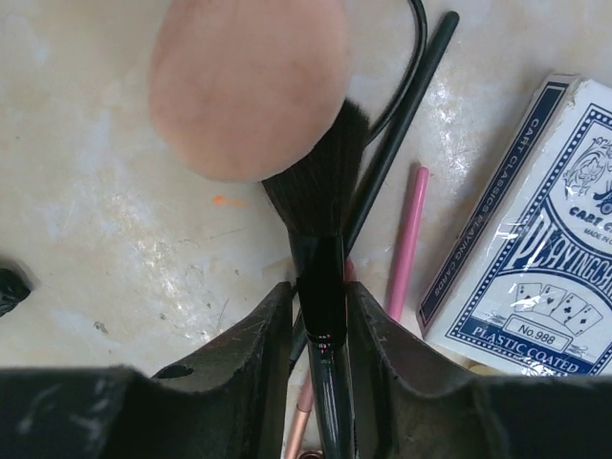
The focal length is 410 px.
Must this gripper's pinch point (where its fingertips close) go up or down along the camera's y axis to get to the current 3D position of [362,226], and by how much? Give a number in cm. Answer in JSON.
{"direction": "up", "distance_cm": 2.3}

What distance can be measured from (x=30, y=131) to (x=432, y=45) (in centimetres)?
12.9

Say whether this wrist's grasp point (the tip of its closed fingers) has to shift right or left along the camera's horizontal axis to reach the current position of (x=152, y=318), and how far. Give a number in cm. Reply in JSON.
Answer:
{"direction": "left", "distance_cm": 6.4}

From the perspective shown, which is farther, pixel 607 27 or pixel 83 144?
pixel 83 144

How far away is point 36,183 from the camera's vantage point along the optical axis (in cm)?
14.4

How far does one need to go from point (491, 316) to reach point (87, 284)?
0.143 meters

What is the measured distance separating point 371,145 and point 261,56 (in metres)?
0.045

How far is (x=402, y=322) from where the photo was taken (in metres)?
0.153

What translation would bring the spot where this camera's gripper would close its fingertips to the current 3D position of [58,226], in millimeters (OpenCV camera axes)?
(-92, -23, 0)

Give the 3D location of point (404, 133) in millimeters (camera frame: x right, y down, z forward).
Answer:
(31, -30, 127)

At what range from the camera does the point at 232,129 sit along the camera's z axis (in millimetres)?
107

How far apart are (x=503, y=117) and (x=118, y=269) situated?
0.142 m

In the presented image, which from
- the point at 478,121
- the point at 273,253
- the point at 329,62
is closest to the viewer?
the point at 329,62

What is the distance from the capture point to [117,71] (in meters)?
0.129

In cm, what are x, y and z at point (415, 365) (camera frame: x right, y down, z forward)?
(2.0, 2.5, 7.6)

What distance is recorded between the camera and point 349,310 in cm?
13.4

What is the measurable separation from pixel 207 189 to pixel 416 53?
0.258 ft

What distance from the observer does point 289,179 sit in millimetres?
114

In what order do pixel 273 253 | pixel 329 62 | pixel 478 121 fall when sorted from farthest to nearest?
pixel 273 253, pixel 478 121, pixel 329 62

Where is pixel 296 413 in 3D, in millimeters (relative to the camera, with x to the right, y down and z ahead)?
(-4, 77, 172)

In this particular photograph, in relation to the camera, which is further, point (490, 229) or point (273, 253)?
point (273, 253)

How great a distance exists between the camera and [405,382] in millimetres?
65

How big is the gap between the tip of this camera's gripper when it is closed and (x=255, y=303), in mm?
25

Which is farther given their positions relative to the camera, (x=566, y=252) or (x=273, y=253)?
(x=273, y=253)

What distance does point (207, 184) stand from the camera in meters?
0.140

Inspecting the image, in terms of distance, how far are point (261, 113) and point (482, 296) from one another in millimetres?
86

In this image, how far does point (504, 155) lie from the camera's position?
0.413ft
